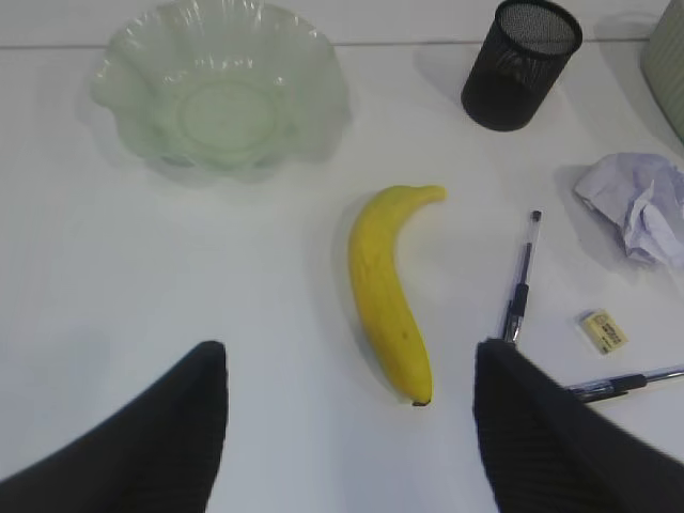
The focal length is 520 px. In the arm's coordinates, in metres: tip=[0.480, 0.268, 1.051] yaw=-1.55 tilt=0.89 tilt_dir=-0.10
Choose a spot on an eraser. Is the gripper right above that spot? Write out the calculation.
Eraser: pixel (606, 336)
Going straight down, the gripper lands at: (283, 483)
Offset right in the image ~ 0.259 m
Offset up in the image ~ 0.117 m
Image right, in the arm's axes = (cos(yaw), sin(yaw)) = (cos(-1.55), sin(-1.55)) = (0.021, -1.000)
Image up, in the arm's axes = (-sin(yaw), cos(yaw)) = (1.000, 0.021)
Move = offset right * image right + offset up * image up = 0.259 * (0.021, -1.000) + 0.117 * (1.000, 0.021) = (0.122, -0.257) m
New position = tip + move = (0.480, 0.268) + (0.122, -0.257) = (0.602, 0.011) m
Distance to move = sqrt(0.122**2 + (-0.257)**2) = 0.284 m
Lined up (within 0.02 m)? 0.284 >= 0.02, so no
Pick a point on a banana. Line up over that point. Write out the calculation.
Banana: pixel (388, 321)
Going straight down, the gripper lands at: (283, 483)
Offset right in the image ~ 0.070 m
Offset up in the image ~ 0.109 m
Image right, in the arm's axes = (cos(yaw), sin(yaw)) = (cos(-1.55), sin(-1.55)) = (0.021, -1.000)
Image up, in the arm's axes = (-sin(yaw), cos(yaw)) = (1.000, 0.021)
Move = offset right * image right + offset up * image up = 0.070 * (0.021, -1.000) + 0.109 * (1.000, 0.021) = (0.110, -0.068) m
New position = tip + move = (0.480, 0.268) + (0.110, -0.068) = (0.590, 0.200) m
Distance to move = sqrt(0.110**2 + (-0.068)**2) = 0.129 m
Lined up already (within 0.02 m)? 0.129 >= 0.02, so no
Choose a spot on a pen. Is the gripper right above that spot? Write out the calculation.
Pen: pixel (516, 305)
Going straight down, the gripper lands at: (283, 483)
Offset right in the image ~ 0.187 m
Offset up in the image ~ 0.140 m
Image right, in the arm's axes = (cos(yaw), sin(yaw)) = (cos(-1.55), sin(-1.55)) = (0.021, -1.000)
Image up, in the arm's axes = (-sin(yaw), cos(yaw)) = (1.000, 0.021)
Move = offset right * image right + offset up * image up = 0.187 * (0.021, -1.000) + 0.140 * (1.000, 0.021) = (0.144, -0.184) m
New position = tip + move = (0.480, 0.268) + (0.144, -0.184) = (0.624, 0.084) m
Distance to move = sqrt(0.144**2 + (-0.184)**2) = 0.234 m
Lined up (within 0.02 m)? 0.234 >= 0.02, so no
